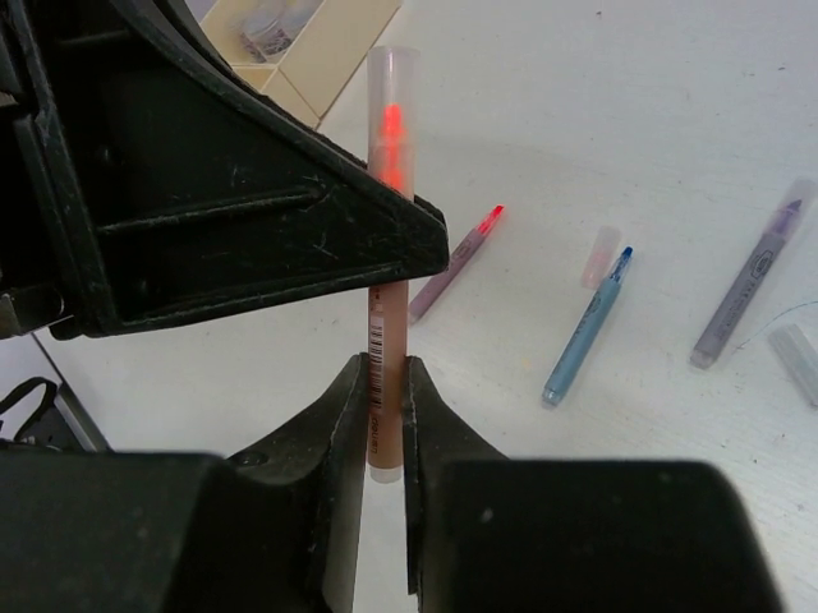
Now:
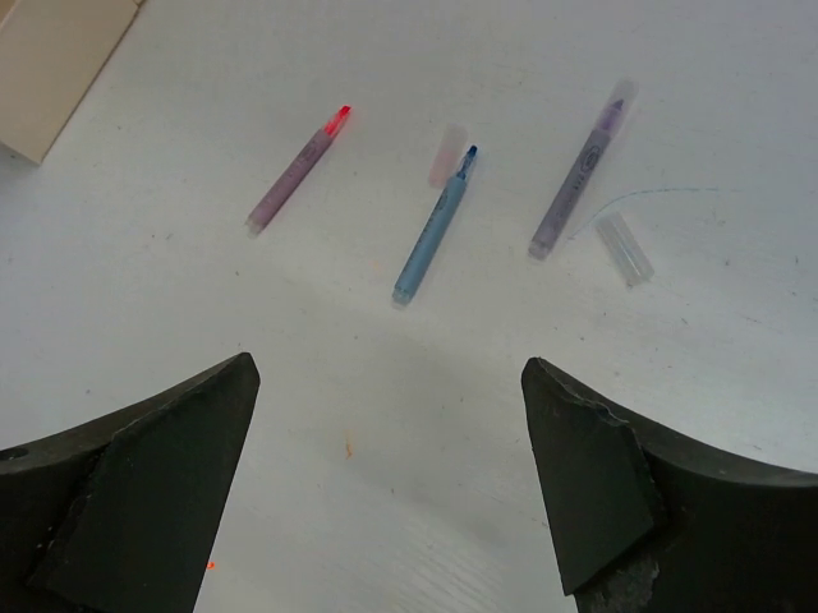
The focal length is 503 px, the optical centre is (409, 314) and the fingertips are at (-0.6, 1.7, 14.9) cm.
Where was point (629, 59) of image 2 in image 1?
[807, 155]
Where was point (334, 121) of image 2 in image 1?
[487, 221]
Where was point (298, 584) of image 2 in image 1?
out of view
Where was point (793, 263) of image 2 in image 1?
out of view
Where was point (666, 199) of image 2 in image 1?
out of view
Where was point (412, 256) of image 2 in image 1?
[563, 357]
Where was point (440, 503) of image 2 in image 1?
out of view
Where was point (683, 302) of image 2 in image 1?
out of view
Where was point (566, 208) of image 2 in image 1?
[733, 316]
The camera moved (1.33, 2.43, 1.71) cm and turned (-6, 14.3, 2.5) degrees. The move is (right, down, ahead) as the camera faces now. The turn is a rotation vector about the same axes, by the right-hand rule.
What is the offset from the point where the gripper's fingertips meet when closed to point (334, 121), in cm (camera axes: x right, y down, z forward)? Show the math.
Match in image 1: (487, 221)
Lens distortion: small
Corrected for the turn = (487, 221) rotated by (6, -14.3, -2.5) degrees = (356, 165)
Disparity in y = 165 - 121 = 44 px
Pixels from centre = 165 - 314 = -149 px
Depth = (focal length * move down - pixels from centre * move ahead) / disparity = (503 * 2.43 - (-149) * 1.71) / 44 = (1222.29 - (-254.79)) / 44 = 1477.08 / 44 = 33.6 cm
Right of the camera = (x - centre x) * depth / focal length = (334 - 409) * 33.6 / 503 = -5.0 cm
Down from the camera = (y - centre y) * depth / focal length = (121 - 314) * 33.6 / 503 = -12.9 cm
From the fingertips = (right, down, depth) - fingertips = (-5.0, -12.9, 33.6) - (-0.6, 1.7, 14.9) = (-4.4, -14.6, 18.7) cm
If I closed now, would that point be between the fingertips? no
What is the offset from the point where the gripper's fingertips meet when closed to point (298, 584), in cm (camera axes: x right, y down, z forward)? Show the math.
Match in image 1: out of view, so can't triangulate
Depth by eye: about 25.2 cm
Right of the camera: about -5.6 cm
Down from the camera: about 13.7 cm
From the fingertips = (right, down, depth) - fingertips = (-5.6, 13.7, 25.2) - (-0.6, 1.7, 14.9) = (-5.0, 12.0, 10.3) cm
If I closed now, would that point be between the fingertips? no
